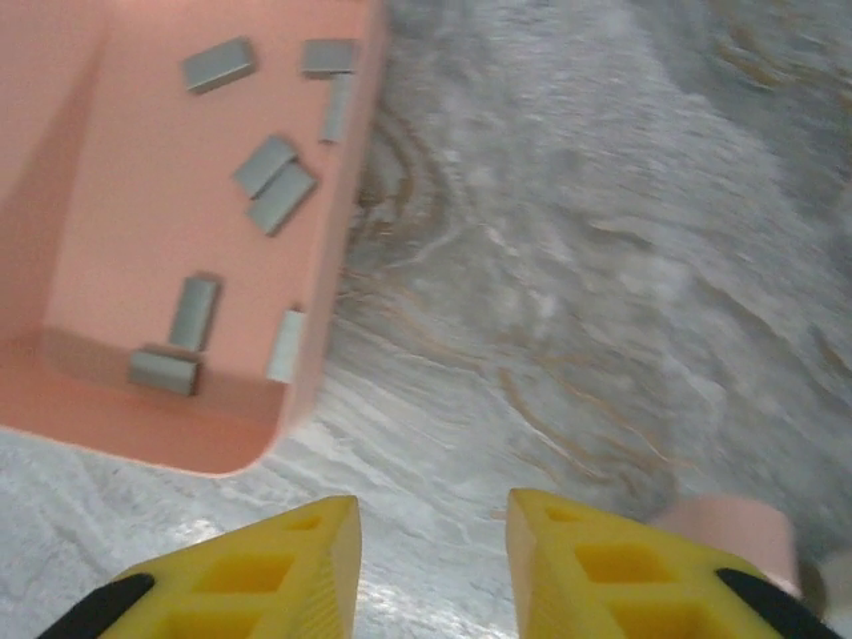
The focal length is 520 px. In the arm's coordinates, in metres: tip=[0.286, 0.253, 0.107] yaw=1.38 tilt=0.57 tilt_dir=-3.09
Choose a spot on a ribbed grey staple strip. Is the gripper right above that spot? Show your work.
Ribbed grey staple strip: pixel (191, 325)
Going straight down, the gripper lands at: (471, 449)
Error right in the picture ≈ -0.103 m
Error up in the picture ≈ 0.046 m
Picture right, in the arm's axes = (cos(yaw), sin(yaw)) = (cos(1.38), sin(1.38)) = (0.190, 0.982)
Picture up, in the arm's axes = (-sin(yaw), cos(yaw)) = (-0.982, 0.190)
Move = error right × picture right + error up × picture up = -0.103 × (0.190, 0.982) + 0.046 × (-0.982, 0.190) = (-0.065, -0.092) m
New position = tip + move = (0.286, 0.253) + (-0.065, -0.092) = (0.221, 0.161) m
Distance to move = √((-0.065)² + (-0.092)²) = 0.113 m
Lined up (within 0.02 m)? 0.113 ≥ 0.02, so no
